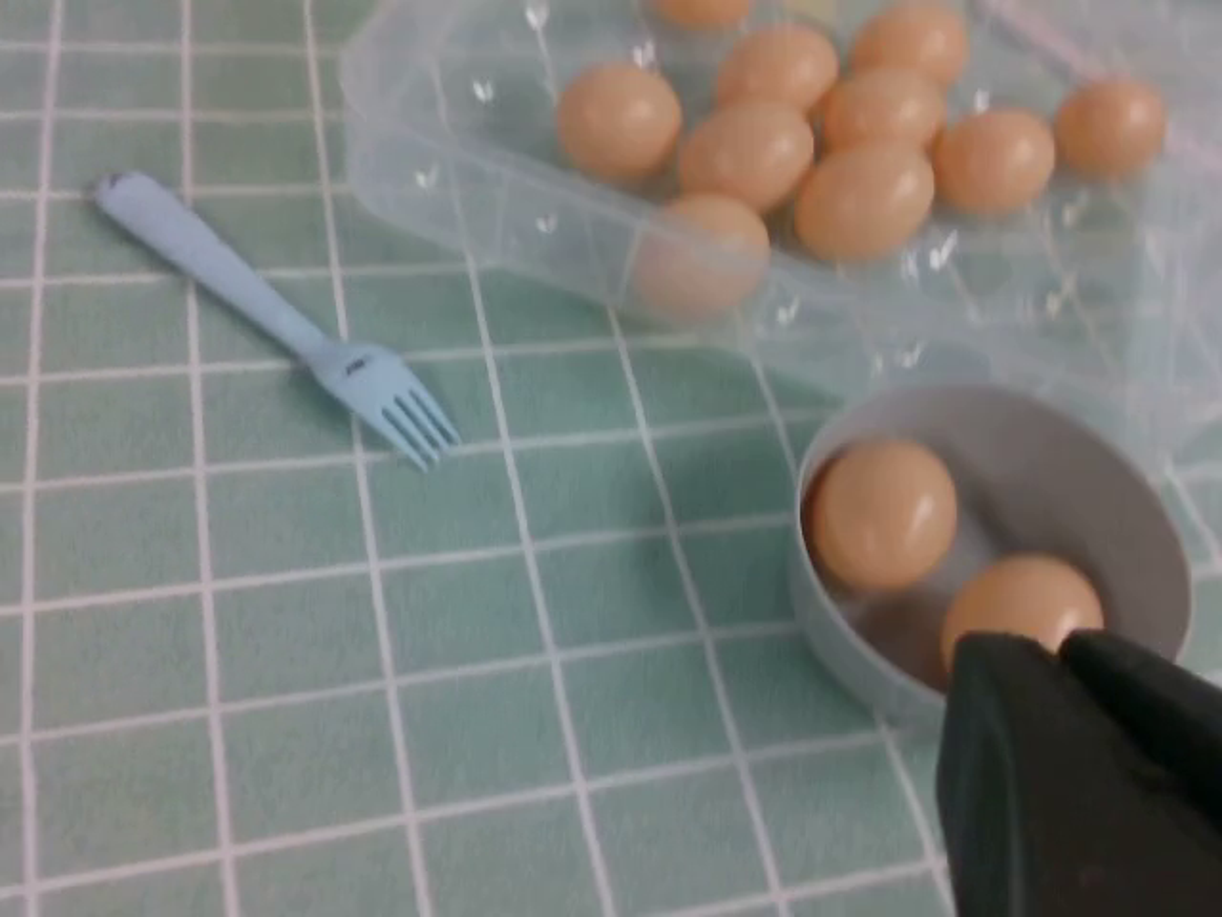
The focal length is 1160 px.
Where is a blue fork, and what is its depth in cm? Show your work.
Pixel: (285, 318)
Edge pixels: (116, 176), (452, 447)
Apparent size = sqrt((452 - 116)^2 + (447 - 176)^2) = 432 px
Actual size: about 14.2 cm
Distance = focal length * actual size / apparent size = 1160 * 14.2 / 432 = 38.1 cm
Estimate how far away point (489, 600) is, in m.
0.334
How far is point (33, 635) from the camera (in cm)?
31.3
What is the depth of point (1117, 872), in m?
0.072
